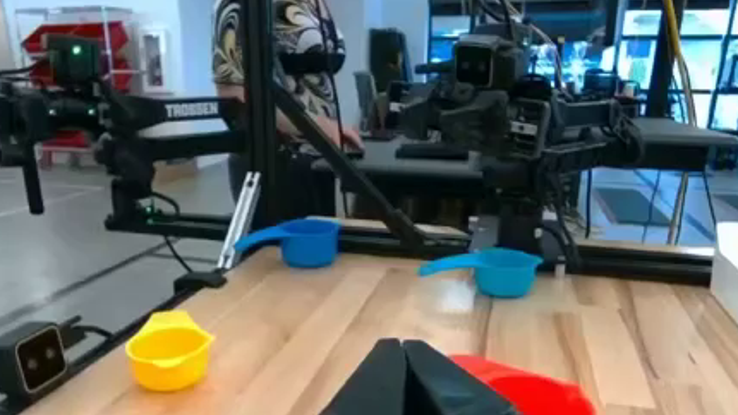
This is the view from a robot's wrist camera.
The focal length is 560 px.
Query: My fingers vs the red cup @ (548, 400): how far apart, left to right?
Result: 12.4 cm to the right
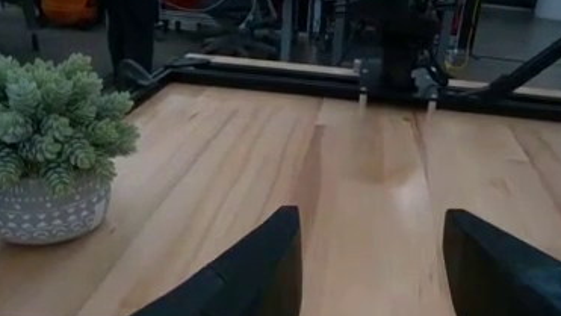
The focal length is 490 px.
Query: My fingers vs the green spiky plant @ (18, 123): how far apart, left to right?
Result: 22.5 cm to the left
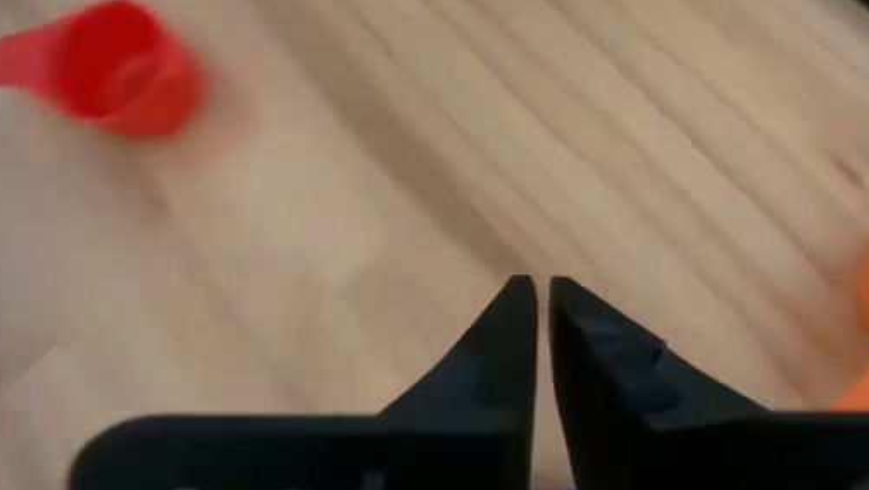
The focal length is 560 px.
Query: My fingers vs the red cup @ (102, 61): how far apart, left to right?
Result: 24.8 cm to the left
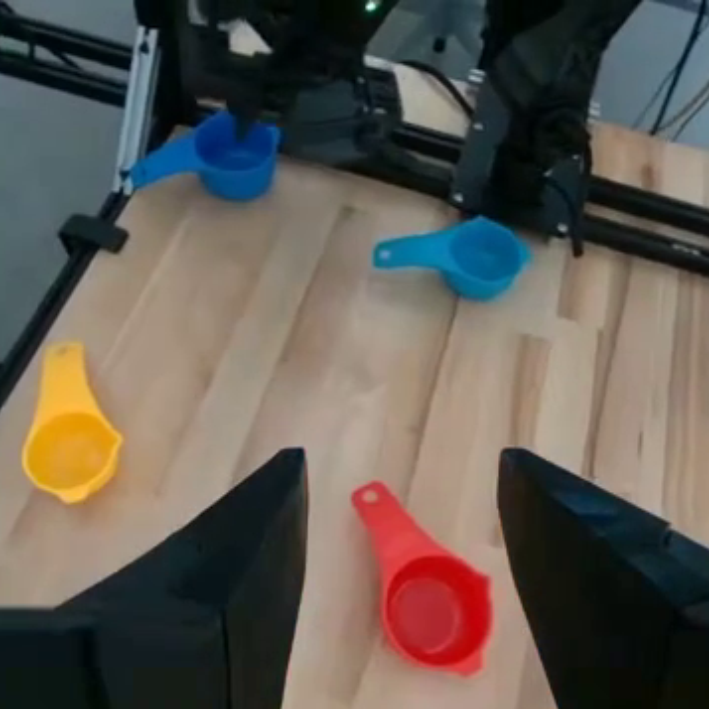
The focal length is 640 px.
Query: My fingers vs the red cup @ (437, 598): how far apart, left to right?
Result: 5.4 cm to the right
